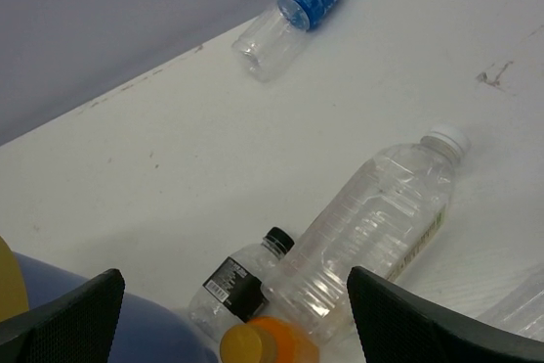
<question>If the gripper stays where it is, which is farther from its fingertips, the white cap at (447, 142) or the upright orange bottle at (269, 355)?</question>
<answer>white cap</answer>
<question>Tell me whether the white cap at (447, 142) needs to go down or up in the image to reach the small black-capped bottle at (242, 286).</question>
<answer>down</answer>
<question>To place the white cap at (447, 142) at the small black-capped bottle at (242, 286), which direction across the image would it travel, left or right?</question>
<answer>left</answer>
